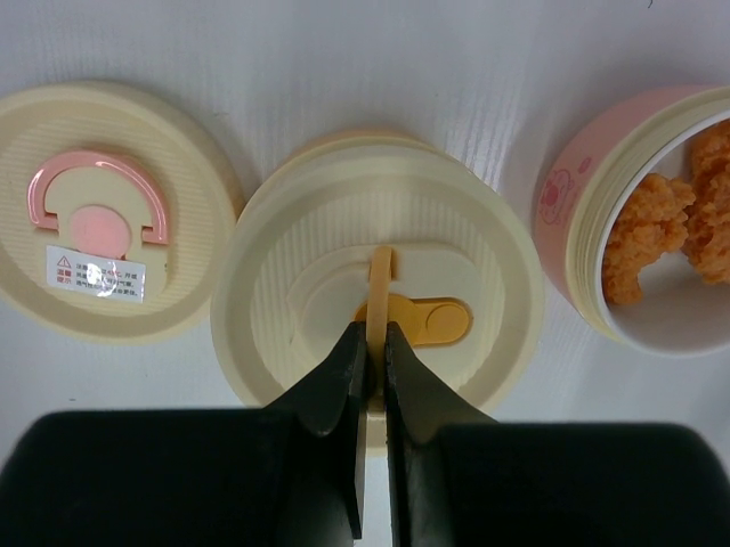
[request] Check whether the point at x=610, y=215 lies at a greater depth than the point at x=621, y=272.
[reply] no
[request] Give a pixel on any lid, and its distance along the optical axis in centimeters. Answer "null" if you can't see it.
[reply] x=456, y=215, 15 centimeters
[request] depth from camera for the point at x=598, y=305
Report lengths in centimeters. No need to be exact.
[reply] 18
[request] Where in the image do you see a pink bowl, and how far from the camera (in centimeters)? Answer "null" if you can't see it.
[reply] x=566, y=194, 19 centimeters
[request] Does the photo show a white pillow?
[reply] no
